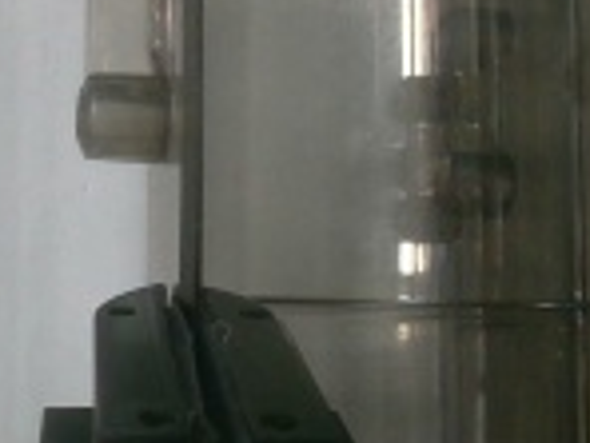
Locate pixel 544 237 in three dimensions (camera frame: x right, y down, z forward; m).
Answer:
(0.042, 0.003, 0.167)

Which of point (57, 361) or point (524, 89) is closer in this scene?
point (57, 361)

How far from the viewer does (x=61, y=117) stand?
0.154m

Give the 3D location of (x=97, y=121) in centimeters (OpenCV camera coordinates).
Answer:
(-2.1, -1.1, 9.2)

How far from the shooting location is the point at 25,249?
14.8 centimetres

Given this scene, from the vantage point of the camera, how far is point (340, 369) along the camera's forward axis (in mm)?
165

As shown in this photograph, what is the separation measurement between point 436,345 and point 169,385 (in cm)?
9.7

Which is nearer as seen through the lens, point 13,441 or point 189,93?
point 189,93

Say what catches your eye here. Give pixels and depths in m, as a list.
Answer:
- drawer box (528,241): 0.166 m

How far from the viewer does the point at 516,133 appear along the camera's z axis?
167mm

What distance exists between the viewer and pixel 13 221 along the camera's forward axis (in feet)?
0.487

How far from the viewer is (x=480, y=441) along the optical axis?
0.165m

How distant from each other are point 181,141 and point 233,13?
8.0 cm

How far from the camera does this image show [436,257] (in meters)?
0.174

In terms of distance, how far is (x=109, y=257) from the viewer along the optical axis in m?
0.154

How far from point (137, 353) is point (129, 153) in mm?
22

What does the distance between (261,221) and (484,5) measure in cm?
5.5

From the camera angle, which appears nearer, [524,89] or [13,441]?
[13,441]
